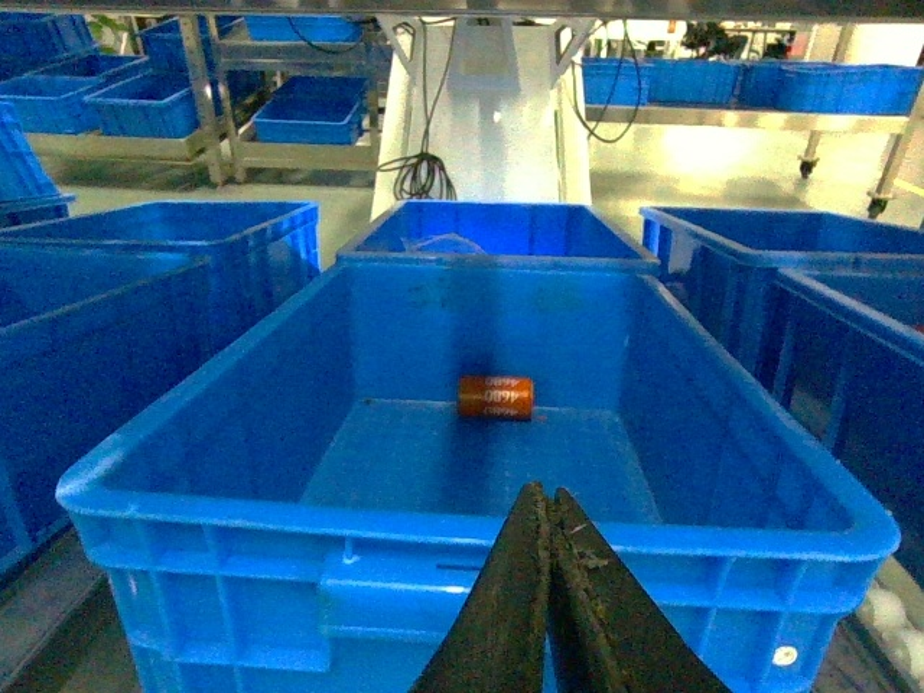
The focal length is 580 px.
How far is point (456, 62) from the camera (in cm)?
115.4
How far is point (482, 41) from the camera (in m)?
1.142
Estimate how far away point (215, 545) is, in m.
0.215
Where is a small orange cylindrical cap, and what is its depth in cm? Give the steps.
Position in the image: (494, 397)
Endpoints: (458, 394), (533, 399)
Apparent size = sqrt((533 - 458)**2 + (399 - 394)**2) = 75 px
Actual size ~ 7.8 cm
Distance from the camera = focal length * actual size / apparent size = 580 * 7.8 / 75 = 60.3 cm
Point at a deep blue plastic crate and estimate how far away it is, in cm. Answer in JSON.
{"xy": [477, 542], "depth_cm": 20.1}
